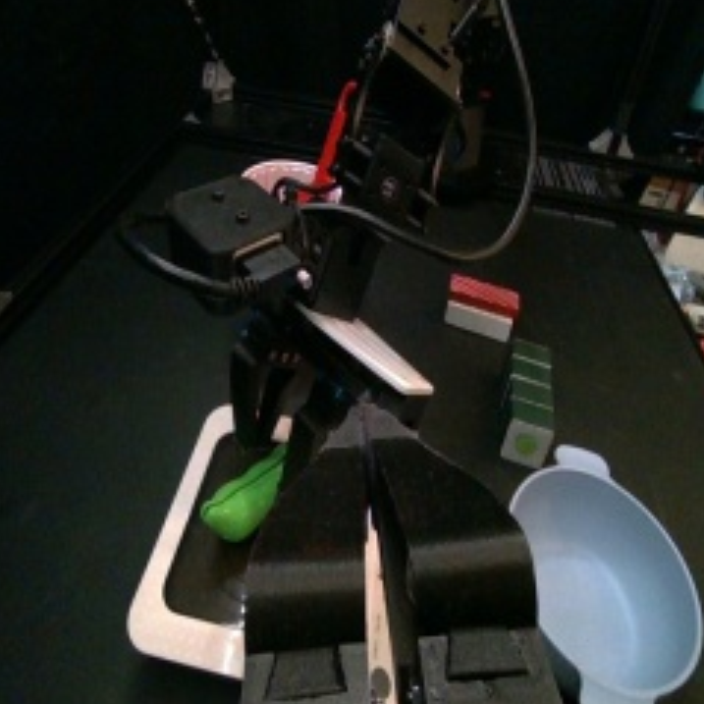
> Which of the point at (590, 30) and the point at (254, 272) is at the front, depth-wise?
point at (254, 272)
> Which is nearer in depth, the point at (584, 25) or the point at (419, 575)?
point at (419, 575)
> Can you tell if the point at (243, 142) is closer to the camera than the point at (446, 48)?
Nope
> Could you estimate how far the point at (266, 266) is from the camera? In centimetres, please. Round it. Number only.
20
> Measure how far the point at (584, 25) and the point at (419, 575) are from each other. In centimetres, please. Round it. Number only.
98
